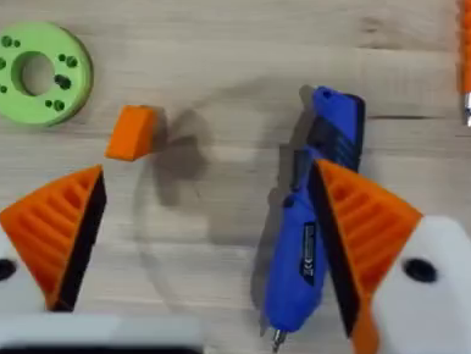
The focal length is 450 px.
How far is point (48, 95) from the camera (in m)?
0.377
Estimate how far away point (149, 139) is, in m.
0.371
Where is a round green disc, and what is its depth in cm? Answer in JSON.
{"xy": [35, 38], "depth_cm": 37.4}
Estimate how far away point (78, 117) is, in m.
0.397
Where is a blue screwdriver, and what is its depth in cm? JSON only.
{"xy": [333, 142], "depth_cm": 35.7}
